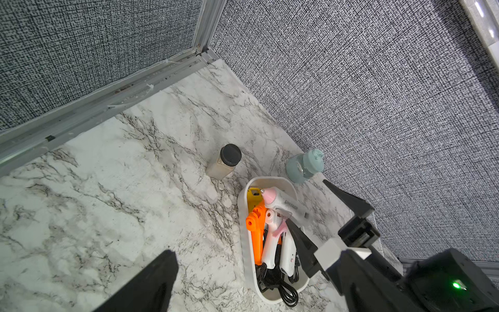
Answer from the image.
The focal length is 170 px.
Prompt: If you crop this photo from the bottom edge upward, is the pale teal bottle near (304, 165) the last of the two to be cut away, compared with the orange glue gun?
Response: yes

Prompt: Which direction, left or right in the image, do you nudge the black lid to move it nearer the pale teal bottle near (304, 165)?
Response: right

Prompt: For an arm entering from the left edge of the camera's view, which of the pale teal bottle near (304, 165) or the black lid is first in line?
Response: the black lid

